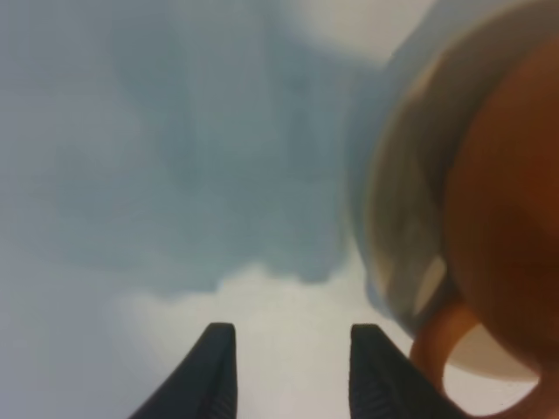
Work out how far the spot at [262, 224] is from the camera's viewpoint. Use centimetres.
15.4 cm
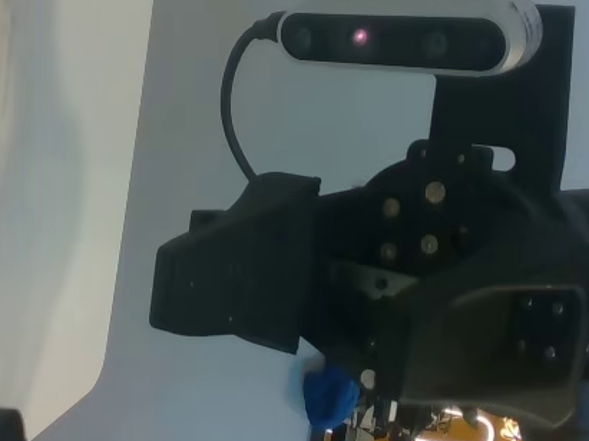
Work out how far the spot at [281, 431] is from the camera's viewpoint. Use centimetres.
84.6 cm
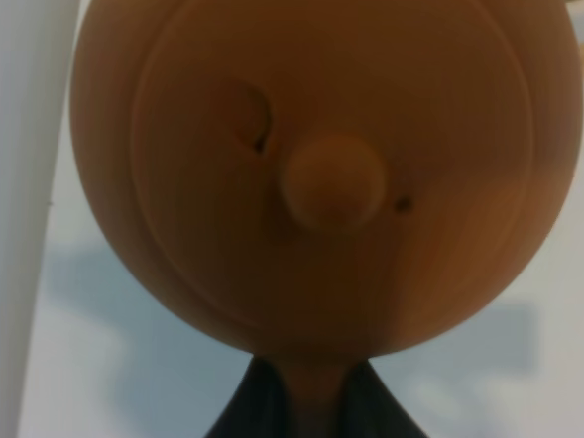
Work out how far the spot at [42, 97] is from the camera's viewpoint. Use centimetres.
23.6 cm
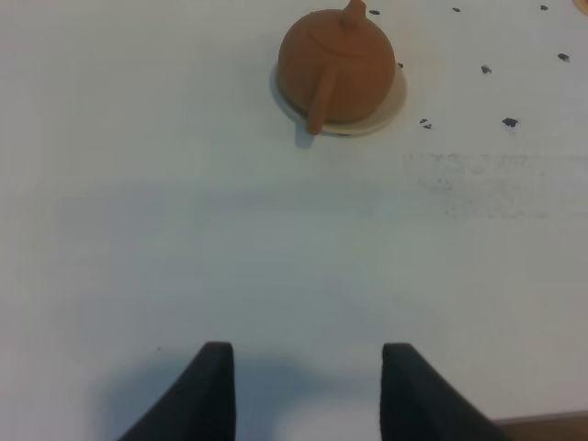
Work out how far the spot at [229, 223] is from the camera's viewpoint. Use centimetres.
37.9 cm
